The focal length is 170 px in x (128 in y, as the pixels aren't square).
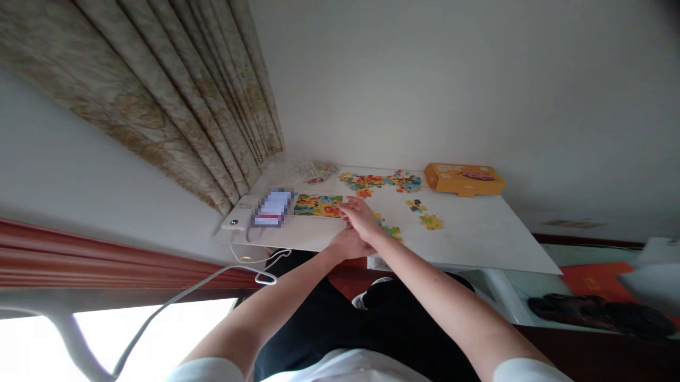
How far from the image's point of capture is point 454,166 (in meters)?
0.640

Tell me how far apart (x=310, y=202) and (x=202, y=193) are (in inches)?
11.49

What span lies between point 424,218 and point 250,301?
513 millimetres

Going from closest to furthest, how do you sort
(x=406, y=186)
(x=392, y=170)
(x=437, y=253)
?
1. (x=437, y=253)
2. (x=406, y=186)
3. (x=392, y=170)

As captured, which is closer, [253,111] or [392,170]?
[253,111]

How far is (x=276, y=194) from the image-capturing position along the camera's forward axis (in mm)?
523

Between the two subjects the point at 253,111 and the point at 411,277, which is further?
the point at 253,111

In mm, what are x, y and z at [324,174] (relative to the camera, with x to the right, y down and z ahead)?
(-48, -89, 630)

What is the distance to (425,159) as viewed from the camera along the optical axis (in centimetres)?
75.2

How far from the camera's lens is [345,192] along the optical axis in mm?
596

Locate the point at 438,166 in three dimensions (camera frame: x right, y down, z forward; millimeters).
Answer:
(390, -130, 637)

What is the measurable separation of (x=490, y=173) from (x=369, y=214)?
56.2 cm

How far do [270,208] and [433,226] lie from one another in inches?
19.57

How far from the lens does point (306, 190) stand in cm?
60.7

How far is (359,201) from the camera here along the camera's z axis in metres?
0.433

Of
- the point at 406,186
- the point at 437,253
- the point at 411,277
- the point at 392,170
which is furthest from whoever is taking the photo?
the point at 392,170

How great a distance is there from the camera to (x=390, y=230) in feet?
1.595

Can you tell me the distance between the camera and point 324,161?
69.6 centimetres

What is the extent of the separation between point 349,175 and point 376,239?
15.20 inches

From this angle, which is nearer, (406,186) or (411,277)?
(411,277)

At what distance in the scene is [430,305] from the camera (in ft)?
0.928

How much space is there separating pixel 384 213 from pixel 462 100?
810mm

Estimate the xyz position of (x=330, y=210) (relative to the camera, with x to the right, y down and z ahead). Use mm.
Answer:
(-21, 79, 526)
